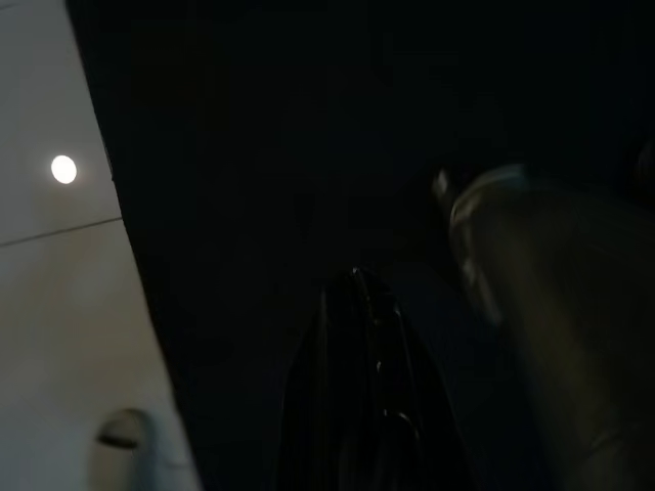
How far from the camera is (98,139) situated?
0.651m

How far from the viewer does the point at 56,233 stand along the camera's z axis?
0.697 meters

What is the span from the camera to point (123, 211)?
0.675 metres

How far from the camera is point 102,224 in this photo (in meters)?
0.685

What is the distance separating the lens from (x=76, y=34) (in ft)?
2.011

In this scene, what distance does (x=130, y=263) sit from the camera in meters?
0.691

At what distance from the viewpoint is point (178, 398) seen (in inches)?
28.17

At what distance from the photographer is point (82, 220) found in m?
0.690

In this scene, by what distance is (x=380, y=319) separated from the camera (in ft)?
0.269
